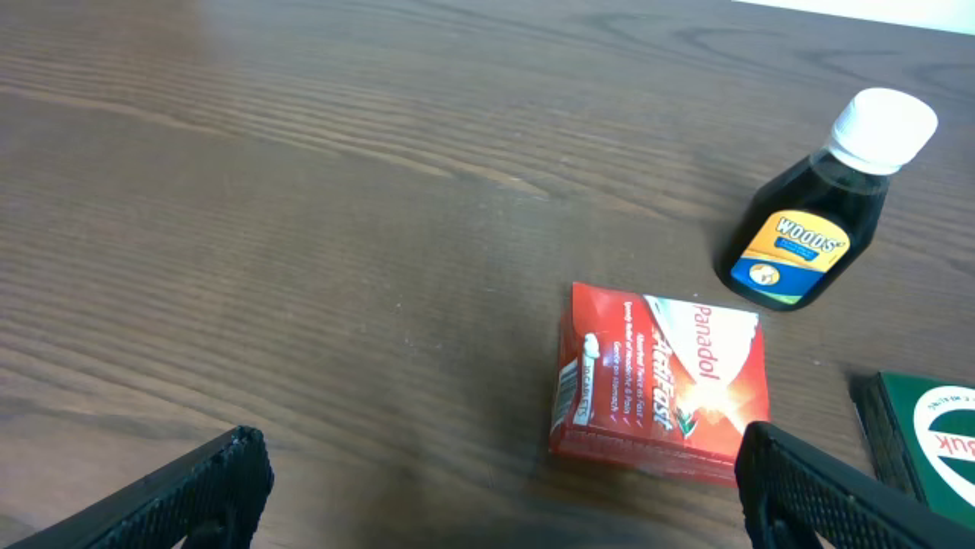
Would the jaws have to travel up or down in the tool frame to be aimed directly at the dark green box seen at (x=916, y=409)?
down
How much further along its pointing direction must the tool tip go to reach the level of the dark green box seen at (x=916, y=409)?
3.5 inches
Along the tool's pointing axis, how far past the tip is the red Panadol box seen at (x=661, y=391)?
3.3 inches
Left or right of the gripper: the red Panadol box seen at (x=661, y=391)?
right
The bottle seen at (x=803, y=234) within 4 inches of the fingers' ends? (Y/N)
N
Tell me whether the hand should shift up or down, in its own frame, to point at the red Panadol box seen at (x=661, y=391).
down
